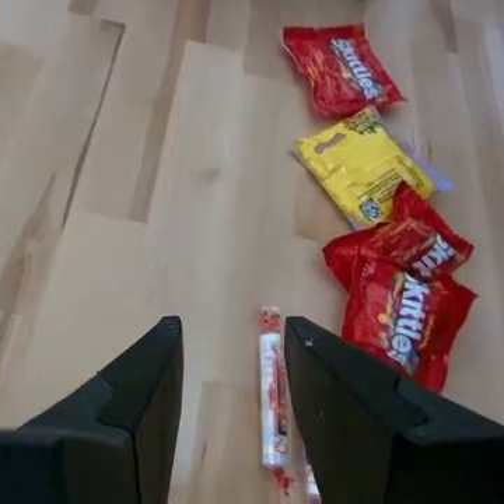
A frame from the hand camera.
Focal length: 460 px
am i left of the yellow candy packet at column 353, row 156 Yes
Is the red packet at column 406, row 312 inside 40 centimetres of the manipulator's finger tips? Yes
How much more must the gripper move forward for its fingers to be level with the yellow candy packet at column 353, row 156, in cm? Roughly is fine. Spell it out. Nineteen centimetres
